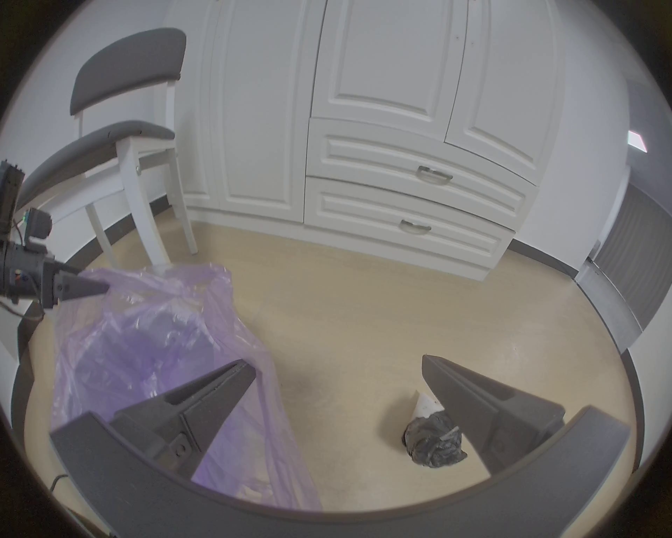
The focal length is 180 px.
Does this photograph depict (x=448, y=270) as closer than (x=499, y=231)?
No

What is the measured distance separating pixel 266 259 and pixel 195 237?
391mm

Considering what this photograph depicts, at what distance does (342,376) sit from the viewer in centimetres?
34.8

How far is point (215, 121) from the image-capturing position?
0.47 meters

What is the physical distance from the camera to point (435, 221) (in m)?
0.56

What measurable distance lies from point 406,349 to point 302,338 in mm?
257

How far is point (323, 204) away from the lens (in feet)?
2.00

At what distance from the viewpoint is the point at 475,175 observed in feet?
1.42

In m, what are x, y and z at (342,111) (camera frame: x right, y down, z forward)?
(0.019, -0.447, 0.413)

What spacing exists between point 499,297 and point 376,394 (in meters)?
0.69

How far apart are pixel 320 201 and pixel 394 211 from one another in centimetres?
25.4

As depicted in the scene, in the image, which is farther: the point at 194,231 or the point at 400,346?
the point at 194,231

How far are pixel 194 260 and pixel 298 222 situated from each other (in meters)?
0.42

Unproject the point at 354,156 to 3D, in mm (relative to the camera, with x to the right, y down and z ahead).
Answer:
(54, -338, 487)

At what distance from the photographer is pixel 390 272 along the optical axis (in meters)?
0.64

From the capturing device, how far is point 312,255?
66.7cm

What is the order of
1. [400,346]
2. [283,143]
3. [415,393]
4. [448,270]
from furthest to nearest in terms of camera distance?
[448,270], [283,143], [400,346], [415,393]

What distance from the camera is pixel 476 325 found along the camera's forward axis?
485mm

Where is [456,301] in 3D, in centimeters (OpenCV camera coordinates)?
(42.2, 11.2, 56.0)

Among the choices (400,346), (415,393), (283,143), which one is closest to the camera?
(415,393)

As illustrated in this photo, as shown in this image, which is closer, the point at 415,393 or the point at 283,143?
the point at 415,393

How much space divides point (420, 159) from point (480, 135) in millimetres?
209

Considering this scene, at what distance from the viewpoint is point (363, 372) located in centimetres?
36.0
